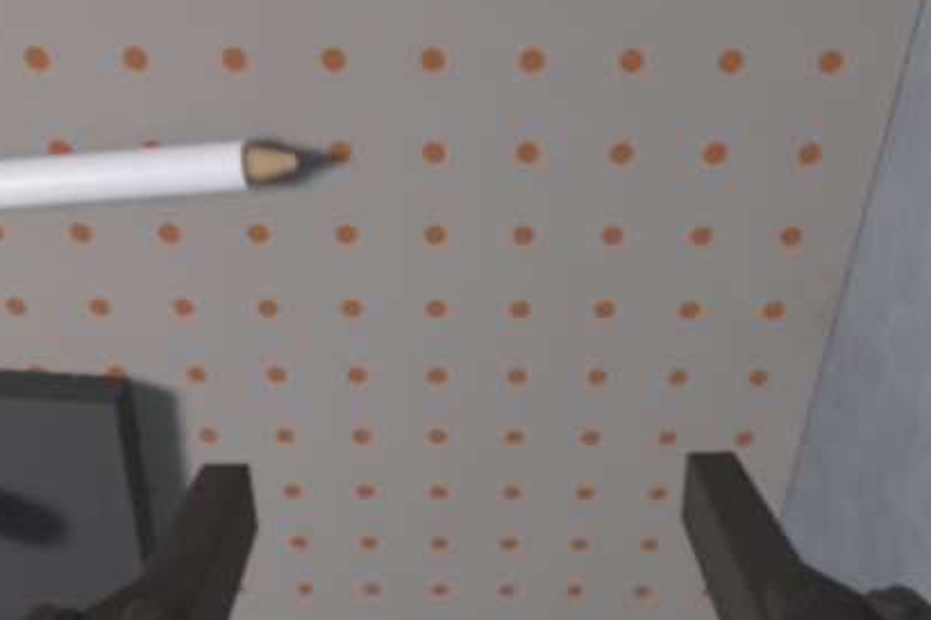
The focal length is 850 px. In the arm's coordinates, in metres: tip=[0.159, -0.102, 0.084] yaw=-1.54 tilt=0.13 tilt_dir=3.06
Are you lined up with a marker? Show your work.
Marker: pixel (73, 178)
Spot straight below the gripper: (467, 173)
Error right in the image ≈ -0.125 m
Error up in the image ≈ 0.008 m
Image right, in the arm's axes = (cos(yaw), sin(yaw)) = (cos(-1.54), sin(-1.54)) = (0.031, -1.000)
Image up, in the arm's axes = (-sin(yaw), cos(yaw)) = (1.000, 0.031)
Move = error right × image right + error up × image up = -0.125 × (0.031, -1.000) + 0.008 × (1.000, 0.031) = (0.004, 0.125) m
Goal = tip + move = (0.159, -0.102) + (0.004, 0.125) = (0.163, 0.023) m
Distance to move = √(0.004² + 0.125²) = 0.125 m
Lined up (within 0.02 m)? 0.125 ≥ 0.02, so no
